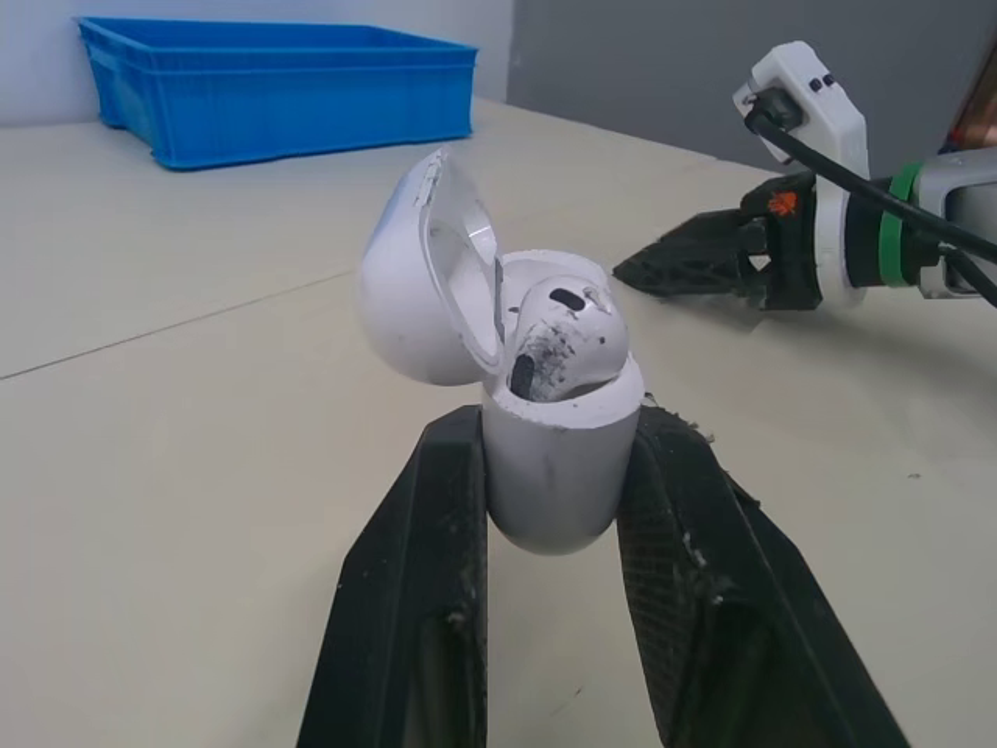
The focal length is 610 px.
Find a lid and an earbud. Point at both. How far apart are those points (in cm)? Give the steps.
Lid: at (430, 268), depth ≈ 6.6 cm
Earbud: at (569, 342), depth ≈ 7.2 cm
Gap across the image ≈ 1.7 cm
Depth gap = 7.2 - 6.6 = 0.6 cm
Straight-line distance = √(gap across the image² + depth gap²) = √(1.7² + 0.6²) = 1.8 cm
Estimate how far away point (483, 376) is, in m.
0.072
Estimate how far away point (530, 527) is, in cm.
8.0
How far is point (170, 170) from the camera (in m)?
0.477
